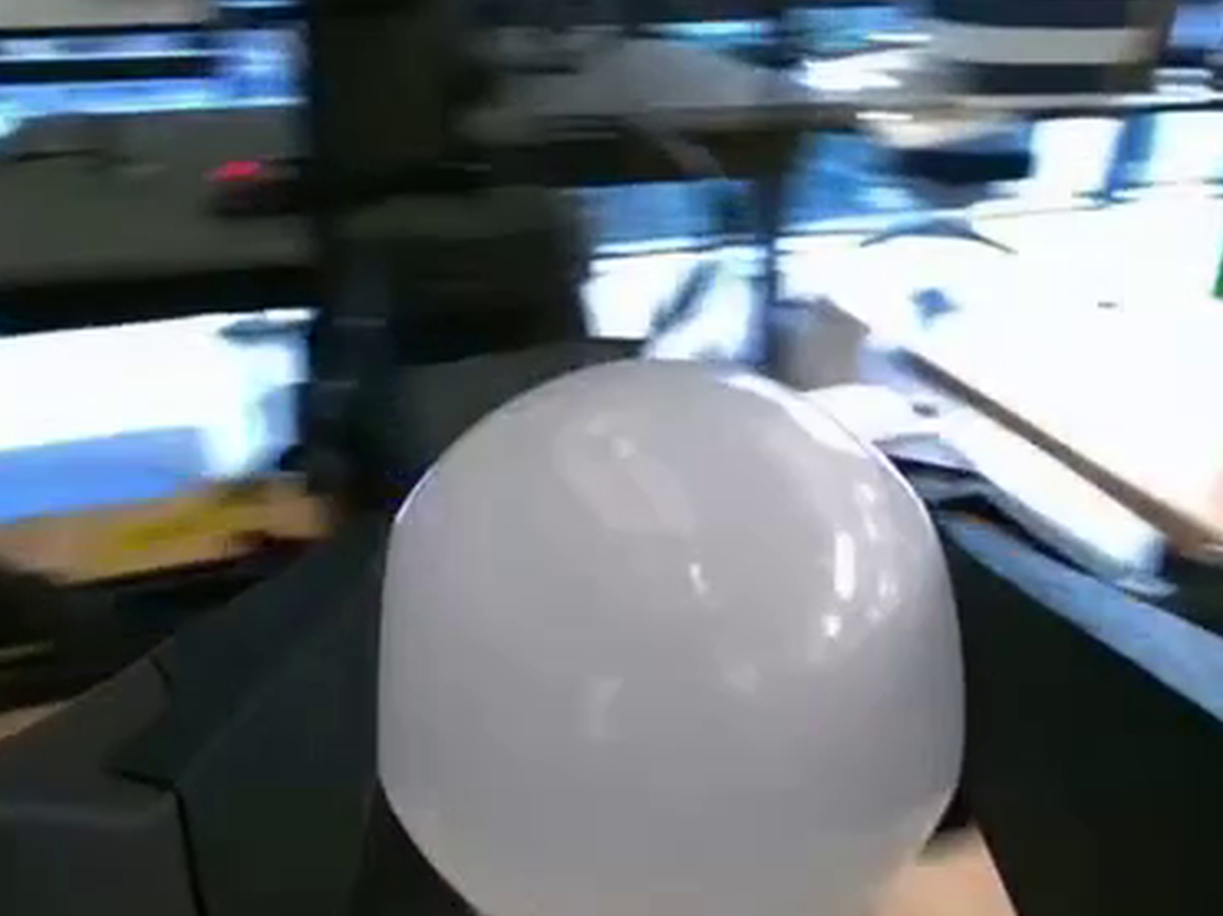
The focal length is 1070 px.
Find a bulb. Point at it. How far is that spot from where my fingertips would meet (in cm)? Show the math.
Where the fingertips would meet: pixel (668, 563), depth ≈ 10.9 cm
Bulb: pixel (670, 726), depth ≈ 8.3 cm
Ahead = object depth - fingertip depth = 8.3 - 10.9 = -2.6 cm
Right of the fingertips ≈ -0.2 cm
Down from the fingertips ≈ 0.8 cm
Total distance = √(ahead² + right² + down²) = √((-2.6)² + (-0.2)² + 0.8²) = 2.7 cm
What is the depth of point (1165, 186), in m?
3.301
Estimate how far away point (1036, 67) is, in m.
2.092
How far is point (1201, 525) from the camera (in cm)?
62.4
